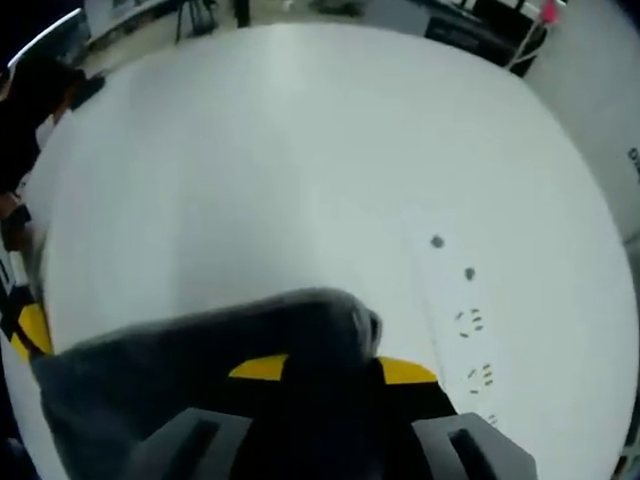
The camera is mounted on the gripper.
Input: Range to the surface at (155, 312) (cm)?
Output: about 12.2 centimeters
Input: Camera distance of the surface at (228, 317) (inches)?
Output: about 4.9 inches
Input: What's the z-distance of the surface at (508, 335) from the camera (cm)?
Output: about 13.1 centimeters
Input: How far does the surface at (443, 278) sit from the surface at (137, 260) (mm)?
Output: about 212 millimeters
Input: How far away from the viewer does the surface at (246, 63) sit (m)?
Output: about 0.245 meters
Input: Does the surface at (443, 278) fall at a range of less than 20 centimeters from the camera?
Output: yes
